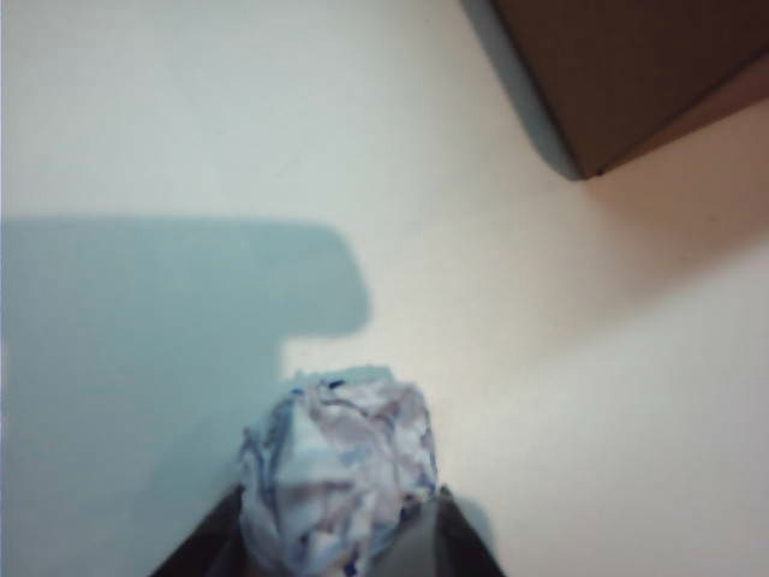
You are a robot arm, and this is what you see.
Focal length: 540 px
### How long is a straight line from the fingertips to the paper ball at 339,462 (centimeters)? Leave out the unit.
0.8

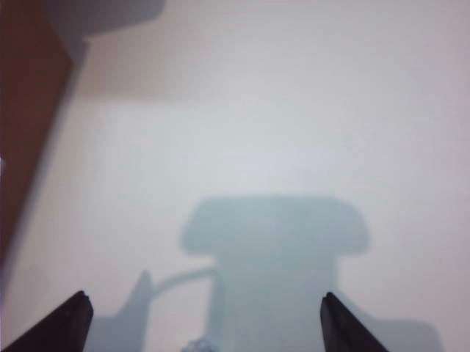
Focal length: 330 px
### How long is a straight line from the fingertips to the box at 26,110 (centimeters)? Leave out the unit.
13.0

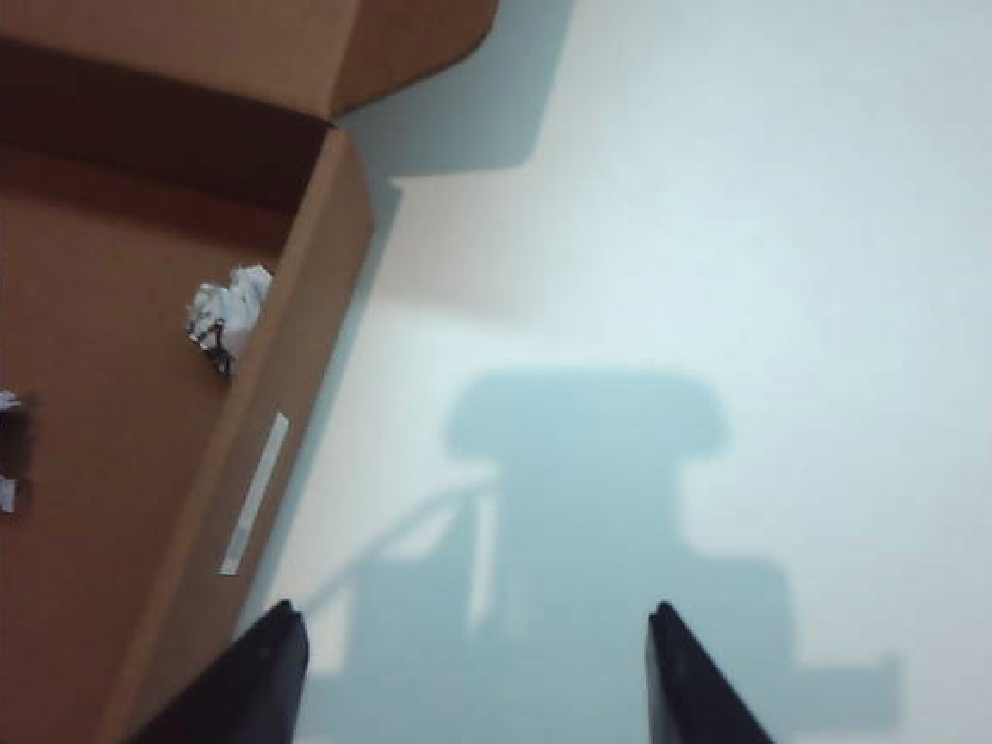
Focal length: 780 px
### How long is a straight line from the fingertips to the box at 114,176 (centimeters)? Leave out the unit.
23.9

